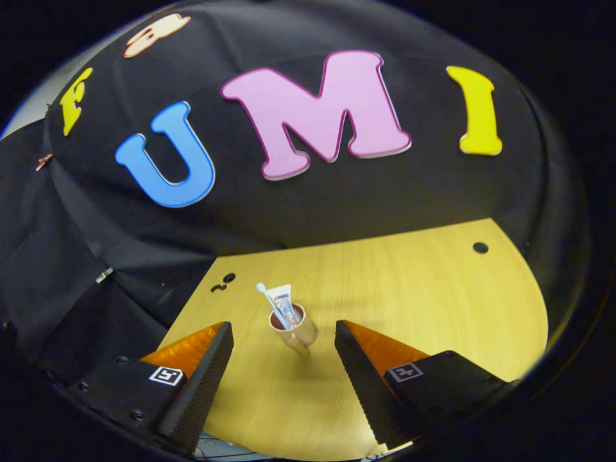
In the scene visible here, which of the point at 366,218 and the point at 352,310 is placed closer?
the point at 352,310

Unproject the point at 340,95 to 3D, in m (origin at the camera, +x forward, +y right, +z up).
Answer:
(0.327, 0.077, 0.304)

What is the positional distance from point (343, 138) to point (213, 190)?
35.8 centimetres

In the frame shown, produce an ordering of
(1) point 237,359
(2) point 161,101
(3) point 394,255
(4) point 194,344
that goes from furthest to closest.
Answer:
(3) point 394,255
(1) point 237,359
(2) point 161,101
(4) point 194,344

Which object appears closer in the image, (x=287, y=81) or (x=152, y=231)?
(x=287, y=81)

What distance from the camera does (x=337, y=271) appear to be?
59.5cm

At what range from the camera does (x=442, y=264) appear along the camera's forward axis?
480 millimetres

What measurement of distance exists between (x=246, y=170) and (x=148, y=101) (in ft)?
1.13

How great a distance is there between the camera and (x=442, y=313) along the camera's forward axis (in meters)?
0.37

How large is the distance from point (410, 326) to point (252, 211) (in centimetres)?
52.8

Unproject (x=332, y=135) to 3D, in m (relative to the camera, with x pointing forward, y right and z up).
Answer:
(0.396, 0.059, 0.228)

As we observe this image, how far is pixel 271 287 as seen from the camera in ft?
1.99

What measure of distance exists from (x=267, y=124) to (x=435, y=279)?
57.4 cm

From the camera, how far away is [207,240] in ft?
2.19

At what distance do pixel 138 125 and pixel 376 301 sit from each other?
0.79m

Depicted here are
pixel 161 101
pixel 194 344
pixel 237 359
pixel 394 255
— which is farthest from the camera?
pixel 394 255

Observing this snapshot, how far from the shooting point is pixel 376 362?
3.30 inches

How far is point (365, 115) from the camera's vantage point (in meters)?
0.36

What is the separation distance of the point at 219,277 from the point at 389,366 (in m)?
0.75

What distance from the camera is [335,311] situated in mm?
480

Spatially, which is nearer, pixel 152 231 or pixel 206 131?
pixel 206 131

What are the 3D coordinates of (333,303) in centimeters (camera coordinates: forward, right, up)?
(50.3, 7.0, -21.2)

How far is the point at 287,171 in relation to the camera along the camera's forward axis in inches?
18.35
